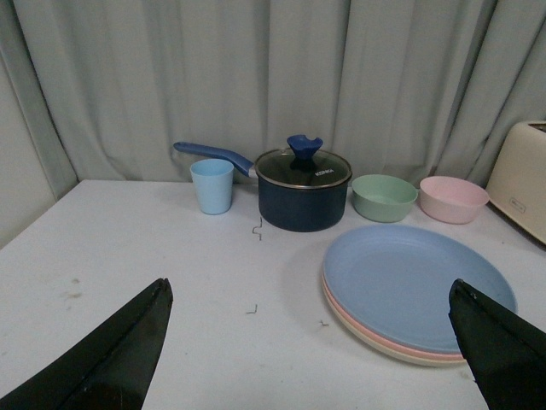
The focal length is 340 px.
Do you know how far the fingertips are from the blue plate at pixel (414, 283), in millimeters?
409
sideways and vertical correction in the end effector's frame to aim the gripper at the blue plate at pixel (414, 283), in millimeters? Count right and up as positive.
(183, -246)
